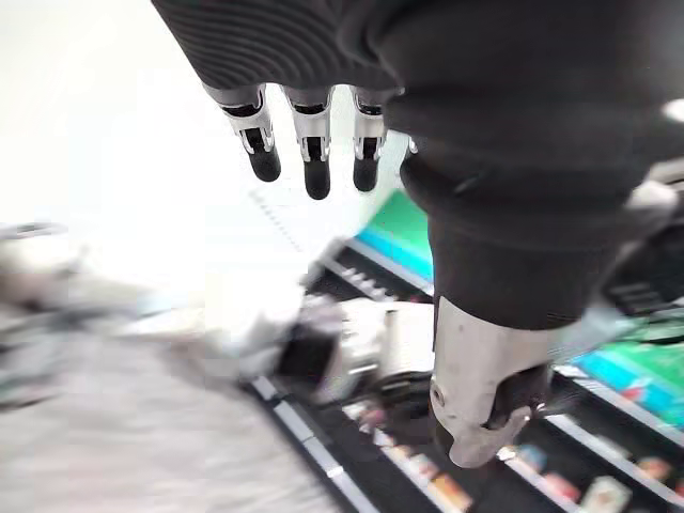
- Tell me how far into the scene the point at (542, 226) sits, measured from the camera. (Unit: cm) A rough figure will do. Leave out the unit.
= 7
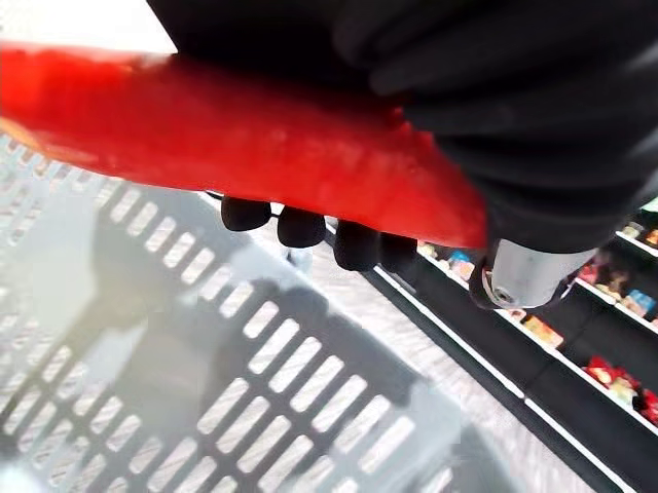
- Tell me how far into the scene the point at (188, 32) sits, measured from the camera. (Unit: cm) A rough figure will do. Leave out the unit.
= 7
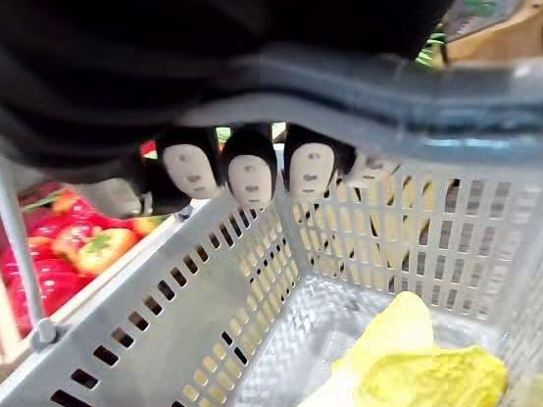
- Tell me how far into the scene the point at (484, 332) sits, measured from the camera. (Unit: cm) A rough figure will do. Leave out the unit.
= 27
